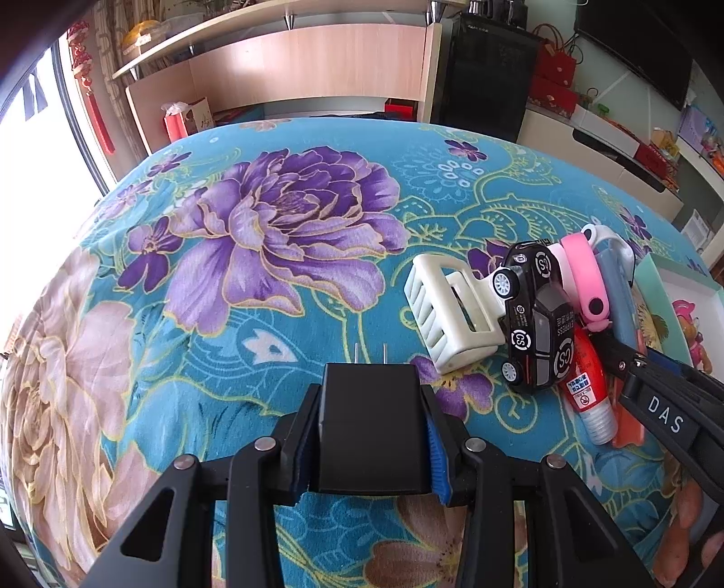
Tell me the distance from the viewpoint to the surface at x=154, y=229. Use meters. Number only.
0.178
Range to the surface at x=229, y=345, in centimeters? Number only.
13.3
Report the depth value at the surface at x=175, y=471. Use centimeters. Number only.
5.7
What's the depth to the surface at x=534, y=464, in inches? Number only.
2.7
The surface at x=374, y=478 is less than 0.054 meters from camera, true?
Nope
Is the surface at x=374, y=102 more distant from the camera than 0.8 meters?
Yep
